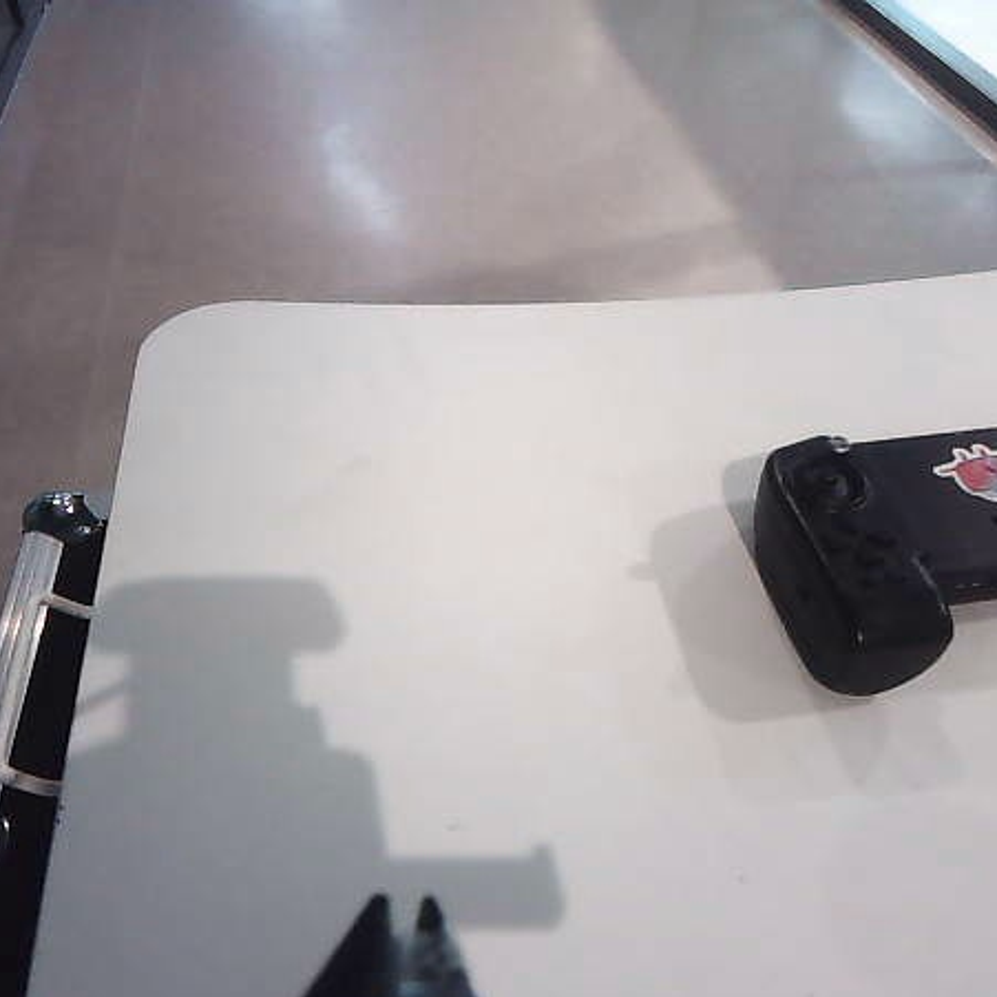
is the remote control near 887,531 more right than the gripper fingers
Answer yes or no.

yes

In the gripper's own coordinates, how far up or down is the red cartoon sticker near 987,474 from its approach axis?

down: 9.8 cm

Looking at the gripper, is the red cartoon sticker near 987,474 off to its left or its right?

right

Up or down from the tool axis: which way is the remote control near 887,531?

down

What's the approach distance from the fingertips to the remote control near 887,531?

25.9 cm

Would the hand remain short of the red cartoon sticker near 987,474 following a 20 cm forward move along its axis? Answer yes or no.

yes

